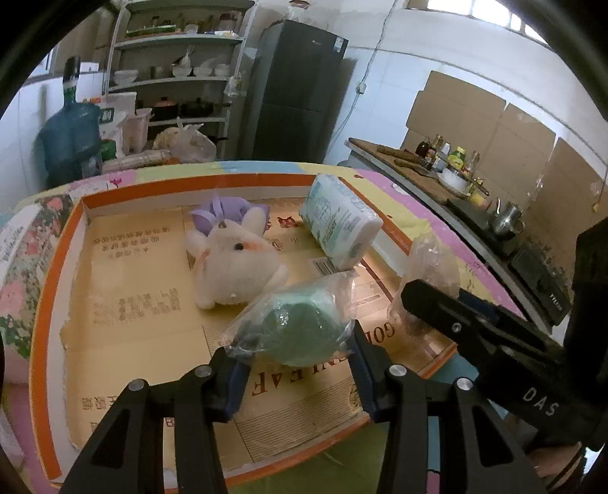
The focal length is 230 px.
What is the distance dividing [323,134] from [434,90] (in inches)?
42.33

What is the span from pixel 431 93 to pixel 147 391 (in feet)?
5.52

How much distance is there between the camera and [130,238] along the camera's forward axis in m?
0.16

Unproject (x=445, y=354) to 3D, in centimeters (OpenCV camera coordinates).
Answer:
(9.3, 5.8, 12.3)

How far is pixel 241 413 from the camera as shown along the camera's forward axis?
100 mm

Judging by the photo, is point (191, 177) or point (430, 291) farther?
point (191, 177)

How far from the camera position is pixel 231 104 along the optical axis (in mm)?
1439

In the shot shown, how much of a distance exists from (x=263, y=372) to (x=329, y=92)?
2050mm

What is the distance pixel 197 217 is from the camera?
0.16 m

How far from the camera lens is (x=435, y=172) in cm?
105.4

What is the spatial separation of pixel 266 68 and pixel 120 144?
1.12 metres

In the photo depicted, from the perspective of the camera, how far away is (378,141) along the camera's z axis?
1494 millimetres

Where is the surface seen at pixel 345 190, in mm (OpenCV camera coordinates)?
(37, -63, 188)

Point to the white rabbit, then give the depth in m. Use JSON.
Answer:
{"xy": [236, 266], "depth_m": 0.127}

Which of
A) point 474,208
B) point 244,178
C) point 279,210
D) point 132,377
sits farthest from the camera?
point 474,208

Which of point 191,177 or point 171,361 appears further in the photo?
point 191,177

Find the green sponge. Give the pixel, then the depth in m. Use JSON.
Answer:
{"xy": [300, 330], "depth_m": 0.093}

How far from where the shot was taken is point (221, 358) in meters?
0.09

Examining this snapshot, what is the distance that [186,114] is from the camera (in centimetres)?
133.9

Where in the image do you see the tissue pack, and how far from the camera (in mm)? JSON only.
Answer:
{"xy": [338, 220], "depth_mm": 180}

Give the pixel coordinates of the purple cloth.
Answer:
(216, 216)
